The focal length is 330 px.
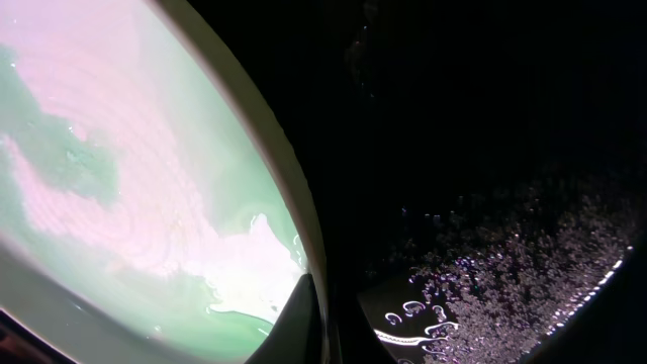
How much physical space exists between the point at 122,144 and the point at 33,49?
0.038m

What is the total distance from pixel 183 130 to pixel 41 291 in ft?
0.551

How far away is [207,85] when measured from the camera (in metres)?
0.083

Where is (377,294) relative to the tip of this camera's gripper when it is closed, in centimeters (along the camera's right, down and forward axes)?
(1.7, -0.1, 0.3)

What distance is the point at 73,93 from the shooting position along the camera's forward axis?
102mm

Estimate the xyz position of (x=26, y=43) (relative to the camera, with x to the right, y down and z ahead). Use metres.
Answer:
(-0.089, -0.042, 0.099)

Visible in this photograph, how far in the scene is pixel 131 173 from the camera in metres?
0.109

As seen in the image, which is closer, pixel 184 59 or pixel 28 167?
pixel 184 59

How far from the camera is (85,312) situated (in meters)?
0.181

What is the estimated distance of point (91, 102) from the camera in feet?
0.330

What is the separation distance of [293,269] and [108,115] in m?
0.074

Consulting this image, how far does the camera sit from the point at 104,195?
12.1cm

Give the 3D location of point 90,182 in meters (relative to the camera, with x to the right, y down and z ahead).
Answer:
(-0.085, 0.001, 0.121)

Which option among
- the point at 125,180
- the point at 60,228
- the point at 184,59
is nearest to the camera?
the point at 184,59

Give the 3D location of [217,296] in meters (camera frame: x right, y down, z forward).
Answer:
(-0.038, 0.043, 0.122)

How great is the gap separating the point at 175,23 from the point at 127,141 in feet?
0.142

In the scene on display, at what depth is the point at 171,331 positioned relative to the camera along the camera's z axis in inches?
6.01

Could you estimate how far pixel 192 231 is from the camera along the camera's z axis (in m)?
0.111

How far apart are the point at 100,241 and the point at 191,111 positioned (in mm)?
90

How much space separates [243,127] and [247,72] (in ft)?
0.045

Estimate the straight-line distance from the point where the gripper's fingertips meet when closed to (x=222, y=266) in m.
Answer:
0.038

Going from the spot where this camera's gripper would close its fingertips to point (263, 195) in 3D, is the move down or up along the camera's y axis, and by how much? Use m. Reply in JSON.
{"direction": "up", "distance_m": 0.031}

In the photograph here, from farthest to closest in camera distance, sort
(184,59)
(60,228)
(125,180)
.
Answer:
(60,228), (125,180), (184,59)

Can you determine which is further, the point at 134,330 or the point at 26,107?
the point at 134,330

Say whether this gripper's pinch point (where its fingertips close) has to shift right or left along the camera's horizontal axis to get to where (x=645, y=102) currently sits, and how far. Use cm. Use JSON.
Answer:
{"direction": "right", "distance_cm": 5.5}

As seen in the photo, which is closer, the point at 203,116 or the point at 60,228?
the point at 203,116

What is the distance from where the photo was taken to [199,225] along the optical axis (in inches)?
4.26
